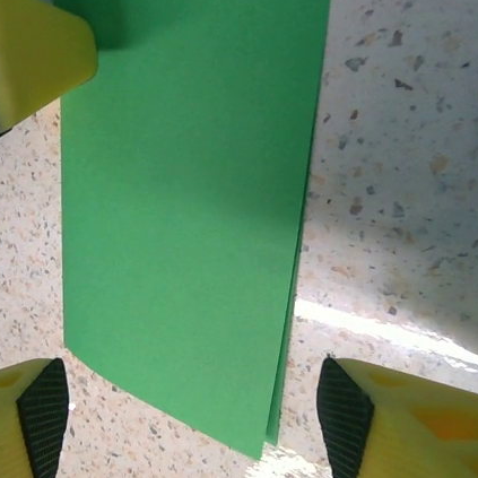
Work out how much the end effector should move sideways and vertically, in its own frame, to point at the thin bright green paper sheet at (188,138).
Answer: Move the gripper 1 millimetre left and 33 millimetres up.
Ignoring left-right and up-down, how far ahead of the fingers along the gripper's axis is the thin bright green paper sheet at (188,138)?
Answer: Close to 64 millimetres.
